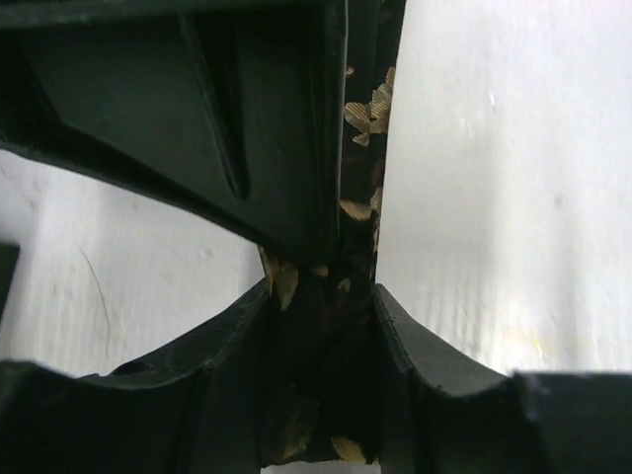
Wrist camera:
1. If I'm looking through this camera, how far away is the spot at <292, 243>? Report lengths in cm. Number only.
11.1
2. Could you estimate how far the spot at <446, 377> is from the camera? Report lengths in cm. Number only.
6.8
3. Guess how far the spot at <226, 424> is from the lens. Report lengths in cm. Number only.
8.4
